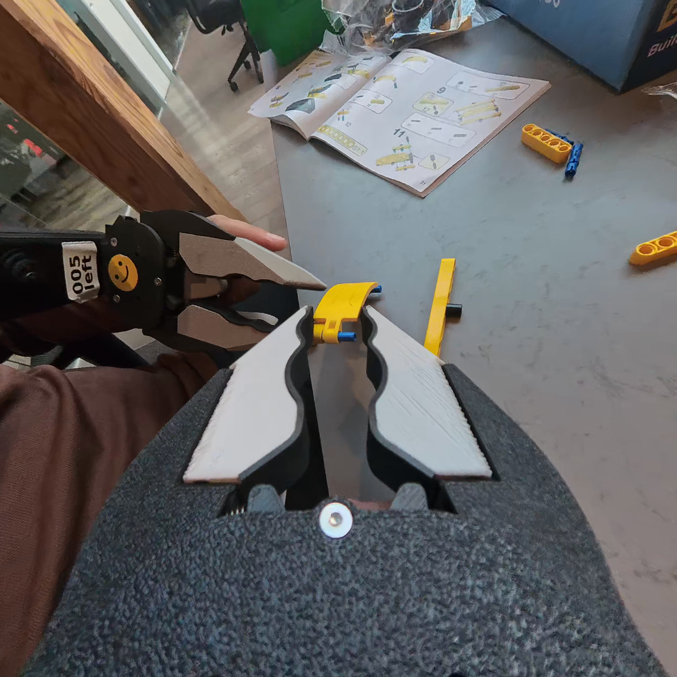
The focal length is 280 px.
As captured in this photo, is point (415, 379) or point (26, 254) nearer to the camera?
point (415, 379)

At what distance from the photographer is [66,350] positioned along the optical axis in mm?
350

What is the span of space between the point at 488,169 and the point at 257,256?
174 mm

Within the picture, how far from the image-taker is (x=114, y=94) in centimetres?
66.1

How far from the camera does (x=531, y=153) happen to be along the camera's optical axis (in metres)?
0.194

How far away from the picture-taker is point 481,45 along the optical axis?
0.266m

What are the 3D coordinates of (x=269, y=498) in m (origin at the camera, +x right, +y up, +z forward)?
(-0.014, -0.033, 0.058)

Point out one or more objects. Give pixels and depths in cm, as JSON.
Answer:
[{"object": "yellow curved panel", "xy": [344, 298], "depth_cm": 15.2}, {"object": "open instruction booklet", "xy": [403, 121], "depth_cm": 25.8}, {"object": "blue pin", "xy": [574, 160], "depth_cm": 17.3}, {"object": "grey table", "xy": [513, 366], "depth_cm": 14.3}, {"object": "long yellow beam", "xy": [439, 304], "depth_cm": 16.5}]

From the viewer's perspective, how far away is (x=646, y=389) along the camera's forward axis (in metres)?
0.120

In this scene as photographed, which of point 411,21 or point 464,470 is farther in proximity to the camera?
point 411,21

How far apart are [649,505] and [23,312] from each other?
29.4 centimetres

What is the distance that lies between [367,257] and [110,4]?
538.0cm

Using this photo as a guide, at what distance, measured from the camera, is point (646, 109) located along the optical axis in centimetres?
17.4

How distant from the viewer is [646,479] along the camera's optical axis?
10.9 centimetres

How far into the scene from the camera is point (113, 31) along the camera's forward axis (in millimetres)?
3067

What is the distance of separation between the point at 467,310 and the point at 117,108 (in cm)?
91.1

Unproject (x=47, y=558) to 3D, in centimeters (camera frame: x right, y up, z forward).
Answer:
(-17.0, -12.8, 16.6)

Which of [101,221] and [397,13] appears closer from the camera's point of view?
[397,13]
